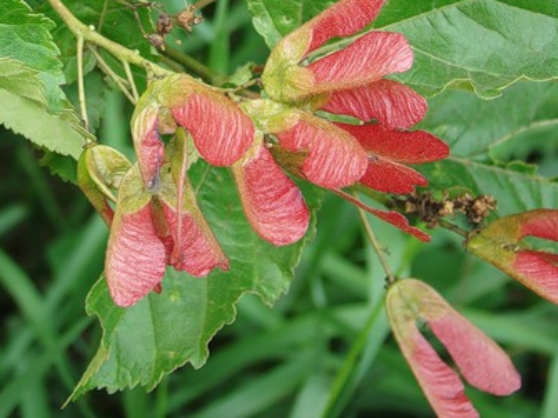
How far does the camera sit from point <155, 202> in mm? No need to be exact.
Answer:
around 292 mm
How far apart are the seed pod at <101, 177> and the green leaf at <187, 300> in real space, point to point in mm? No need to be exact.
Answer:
around 56 mm
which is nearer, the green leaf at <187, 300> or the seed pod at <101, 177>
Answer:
the seed pod
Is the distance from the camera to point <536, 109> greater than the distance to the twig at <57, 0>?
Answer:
yes
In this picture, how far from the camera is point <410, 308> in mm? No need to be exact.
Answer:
around 340 mm
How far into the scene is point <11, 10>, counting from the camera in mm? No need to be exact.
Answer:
around 302 mm
